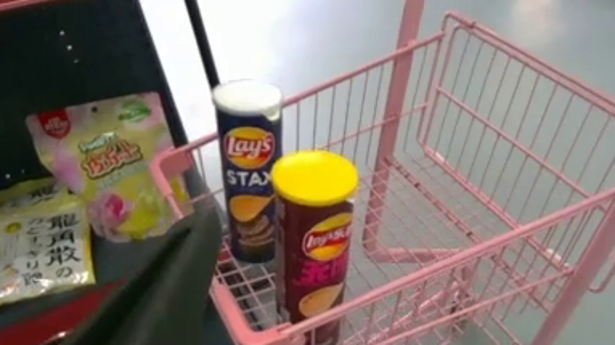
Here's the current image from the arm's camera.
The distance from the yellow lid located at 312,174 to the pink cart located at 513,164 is 1.451 m.
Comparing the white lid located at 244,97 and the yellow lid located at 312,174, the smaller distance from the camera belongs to the yellow lid.
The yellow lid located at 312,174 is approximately 0.066 m in width.
